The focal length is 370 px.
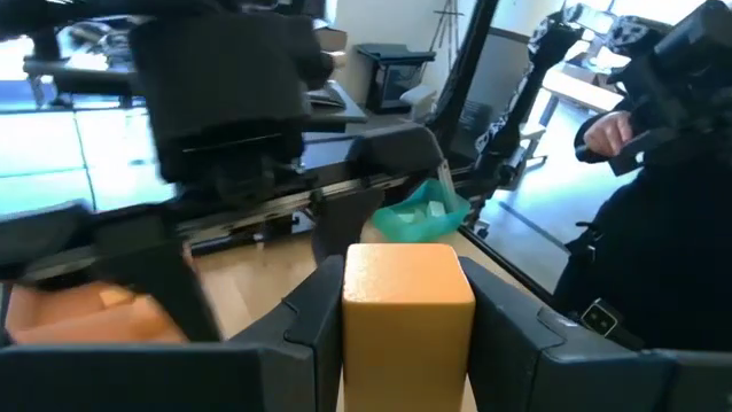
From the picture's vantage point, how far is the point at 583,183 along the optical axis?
3277mm

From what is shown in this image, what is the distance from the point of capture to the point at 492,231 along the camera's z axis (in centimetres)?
267.1

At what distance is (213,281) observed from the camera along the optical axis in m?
0.59

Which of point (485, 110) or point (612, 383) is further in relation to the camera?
point (485, 110)

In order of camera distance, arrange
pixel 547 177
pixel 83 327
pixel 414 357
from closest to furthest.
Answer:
pixel 414 357 → pixel 83 327 → pixel 547 177

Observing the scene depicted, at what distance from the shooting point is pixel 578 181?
3297 millimetres

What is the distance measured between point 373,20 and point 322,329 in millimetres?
3807

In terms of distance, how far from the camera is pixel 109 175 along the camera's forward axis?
7.253 ft

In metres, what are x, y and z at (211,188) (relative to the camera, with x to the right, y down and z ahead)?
(-0.068, -0.008, 0.163)

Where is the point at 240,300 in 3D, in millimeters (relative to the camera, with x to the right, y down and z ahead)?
(-192, 144, 566)

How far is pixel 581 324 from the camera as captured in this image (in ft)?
2.05

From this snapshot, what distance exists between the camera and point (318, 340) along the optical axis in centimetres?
6.1

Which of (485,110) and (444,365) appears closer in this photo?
(444,365)

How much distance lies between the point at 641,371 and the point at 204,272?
25.15 inches

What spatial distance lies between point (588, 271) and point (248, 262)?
62.7 centimetres

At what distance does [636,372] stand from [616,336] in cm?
68.3

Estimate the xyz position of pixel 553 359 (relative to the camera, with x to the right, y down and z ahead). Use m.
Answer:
(0.029, 0.024, 0.057)

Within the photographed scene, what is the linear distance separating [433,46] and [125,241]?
4.00 m

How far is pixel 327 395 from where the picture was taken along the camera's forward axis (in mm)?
70

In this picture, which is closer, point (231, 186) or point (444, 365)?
point (444, 365)

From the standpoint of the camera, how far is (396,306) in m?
0.08

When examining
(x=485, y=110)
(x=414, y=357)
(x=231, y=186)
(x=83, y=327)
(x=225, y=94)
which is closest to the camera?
(x=414, y=357)

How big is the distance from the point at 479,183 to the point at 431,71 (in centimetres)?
295.6
